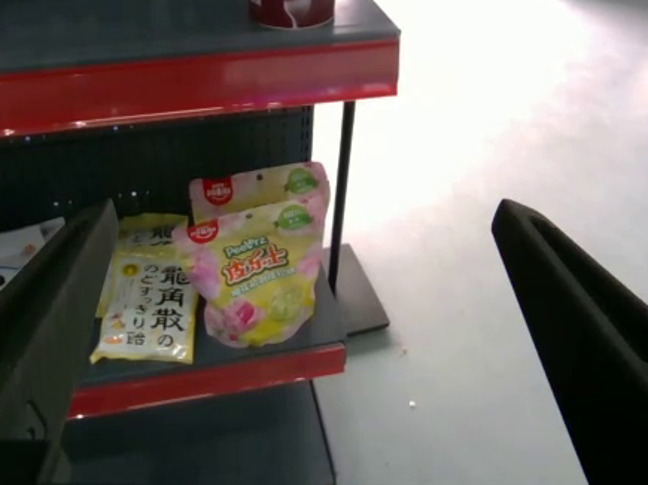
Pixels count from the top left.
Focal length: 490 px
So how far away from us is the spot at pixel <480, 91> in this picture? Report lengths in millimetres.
2374 mm

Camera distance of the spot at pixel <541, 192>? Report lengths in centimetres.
191.6 cm

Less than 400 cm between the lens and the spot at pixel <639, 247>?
yes

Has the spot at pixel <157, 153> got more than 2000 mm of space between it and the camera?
no

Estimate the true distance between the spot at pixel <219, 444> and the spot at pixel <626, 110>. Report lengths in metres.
2.282 m

